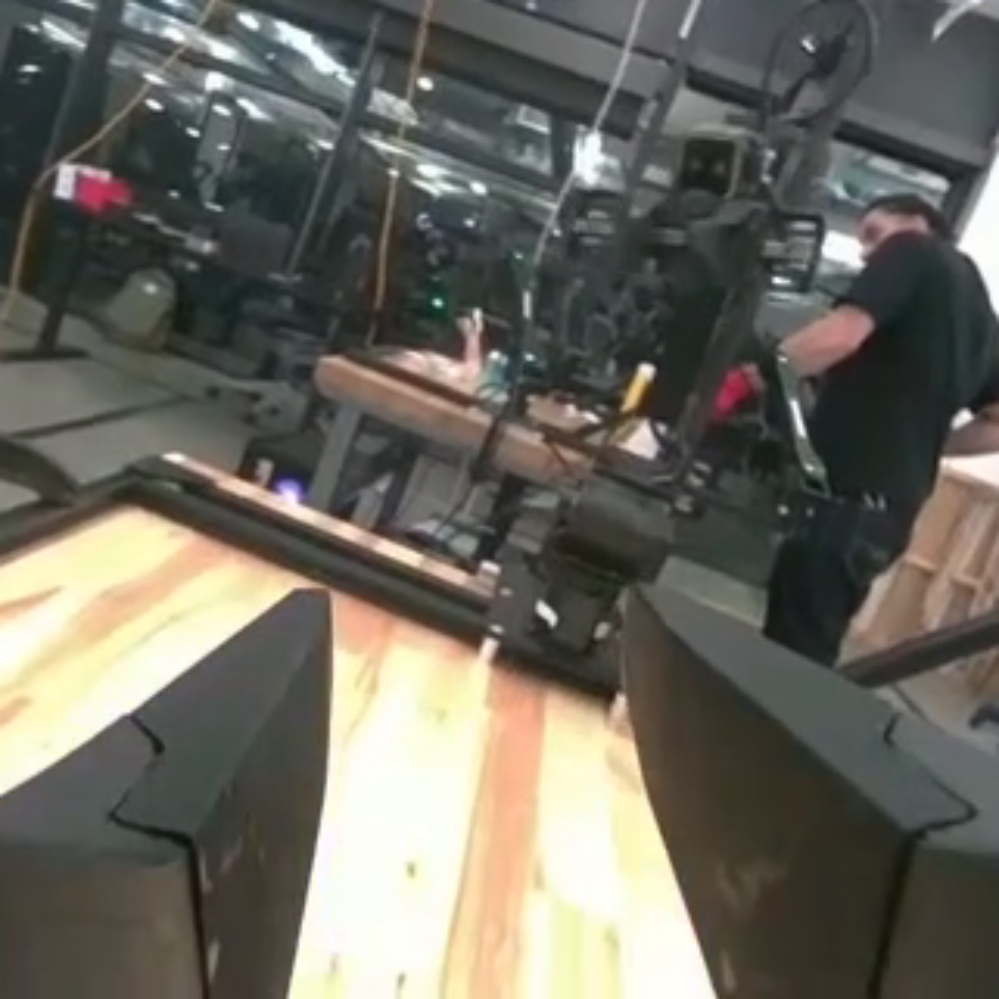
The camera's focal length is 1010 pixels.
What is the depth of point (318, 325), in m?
4.837
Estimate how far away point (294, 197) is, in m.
4.819
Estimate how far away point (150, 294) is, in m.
5.000
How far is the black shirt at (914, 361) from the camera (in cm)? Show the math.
True span ~ 52.6 cm
Edge pixels: (826, 462), (982, 284)
Span in pixels = sqrt((982 - 826)**2 + (462 - 284)**2) = 237 px
Distance from the camera = focal length * true span / span in pixels = 1010 * 52.6 / 237 = 224.2 cm
